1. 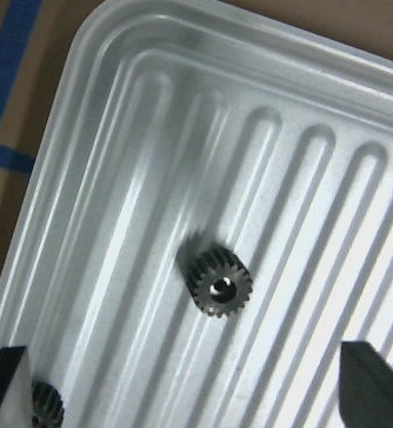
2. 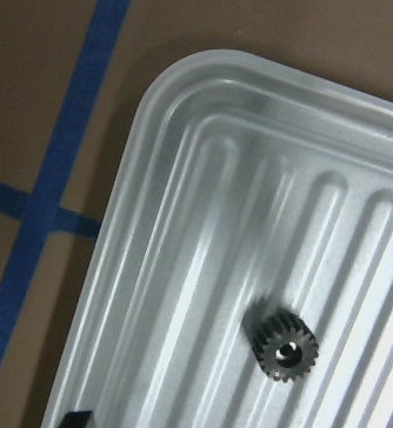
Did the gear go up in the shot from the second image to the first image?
yes

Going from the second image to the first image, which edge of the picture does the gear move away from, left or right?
right

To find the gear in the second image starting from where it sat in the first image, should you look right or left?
right

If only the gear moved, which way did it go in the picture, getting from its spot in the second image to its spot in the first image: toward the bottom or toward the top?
toward the top

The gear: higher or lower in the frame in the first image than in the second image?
higher

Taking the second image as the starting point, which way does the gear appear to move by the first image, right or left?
left

